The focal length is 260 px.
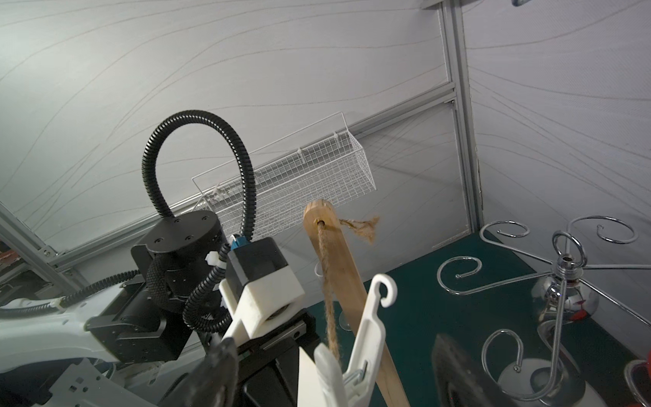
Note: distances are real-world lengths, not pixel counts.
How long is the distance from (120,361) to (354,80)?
0.555m

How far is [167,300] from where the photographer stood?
0.218 metres

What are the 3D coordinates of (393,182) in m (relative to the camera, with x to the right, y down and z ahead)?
(0.174, -0.051, 0.650)

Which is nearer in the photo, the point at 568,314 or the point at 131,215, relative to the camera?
the point at 568,314

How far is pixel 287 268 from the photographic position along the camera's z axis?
0.540ft

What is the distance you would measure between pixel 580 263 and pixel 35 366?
23.58 inches

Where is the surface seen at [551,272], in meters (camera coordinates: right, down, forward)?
(0.227, 0.065, 0.252)

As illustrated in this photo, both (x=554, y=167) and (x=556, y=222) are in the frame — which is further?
(x=556, y=222)

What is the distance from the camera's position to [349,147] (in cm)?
58.8

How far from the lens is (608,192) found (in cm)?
35.3

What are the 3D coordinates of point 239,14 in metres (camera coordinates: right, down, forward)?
(-0.159, -0.327, 0.486)

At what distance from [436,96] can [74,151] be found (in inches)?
29.89

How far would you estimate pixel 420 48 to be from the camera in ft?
1.784

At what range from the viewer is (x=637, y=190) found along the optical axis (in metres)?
0.316

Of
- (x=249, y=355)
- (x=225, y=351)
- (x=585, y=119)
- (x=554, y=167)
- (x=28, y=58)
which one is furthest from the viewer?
(x=28, y=58)

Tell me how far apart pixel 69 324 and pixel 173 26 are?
1.526 feet

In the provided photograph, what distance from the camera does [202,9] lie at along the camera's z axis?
1.564 ft

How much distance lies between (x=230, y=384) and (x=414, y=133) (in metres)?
0.615

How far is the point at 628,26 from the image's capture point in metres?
0.268

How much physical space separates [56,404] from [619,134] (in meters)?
0.787

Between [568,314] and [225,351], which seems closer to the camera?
[225,351]

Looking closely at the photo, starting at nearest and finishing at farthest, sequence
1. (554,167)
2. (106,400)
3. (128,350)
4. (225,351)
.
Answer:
(225,351), (128,350), (106,400), (554,167)

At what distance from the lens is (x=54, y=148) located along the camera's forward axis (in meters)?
0.526
